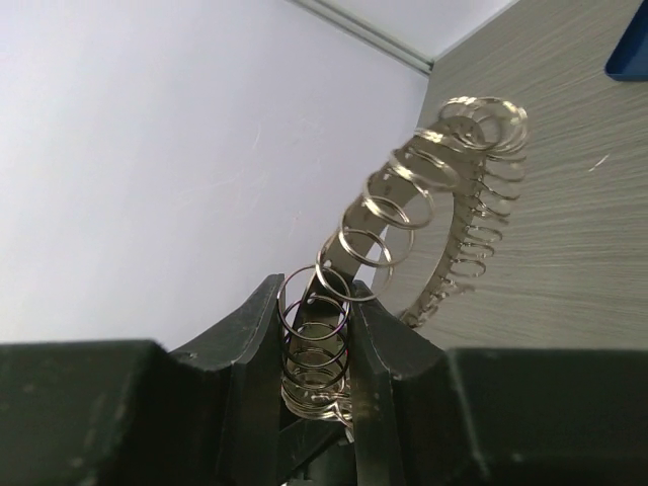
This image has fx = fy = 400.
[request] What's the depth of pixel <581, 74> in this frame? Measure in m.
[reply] 0.465 m.
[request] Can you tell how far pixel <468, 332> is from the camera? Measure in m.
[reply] 0.500 m.
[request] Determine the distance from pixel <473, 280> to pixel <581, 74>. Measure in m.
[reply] 0.279 m.
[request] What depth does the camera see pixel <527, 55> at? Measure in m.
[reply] 0.570 m.
